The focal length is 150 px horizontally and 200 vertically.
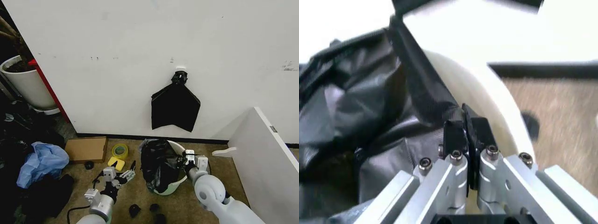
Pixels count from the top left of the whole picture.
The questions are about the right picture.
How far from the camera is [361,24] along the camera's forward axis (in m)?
0.45

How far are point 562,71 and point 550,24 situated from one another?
143 mm

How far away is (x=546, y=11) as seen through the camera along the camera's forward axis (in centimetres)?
34.8

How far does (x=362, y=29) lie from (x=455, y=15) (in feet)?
0.96

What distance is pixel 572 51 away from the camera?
403 mm

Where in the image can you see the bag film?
(359, 117)

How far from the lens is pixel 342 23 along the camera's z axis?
45.7 centimetres

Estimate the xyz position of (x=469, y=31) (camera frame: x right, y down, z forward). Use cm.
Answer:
(6.2, -16.7, 41.2)

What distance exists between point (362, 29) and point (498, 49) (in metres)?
0.41

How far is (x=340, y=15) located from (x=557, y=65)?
64.7 centimetres

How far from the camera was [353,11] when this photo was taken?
0.42 m

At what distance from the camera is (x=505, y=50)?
43.7cm

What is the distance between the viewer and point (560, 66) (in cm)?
44.3

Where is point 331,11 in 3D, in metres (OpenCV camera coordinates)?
(-0.338, -0.221, 0.436)

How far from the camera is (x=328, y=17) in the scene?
45.0 cm
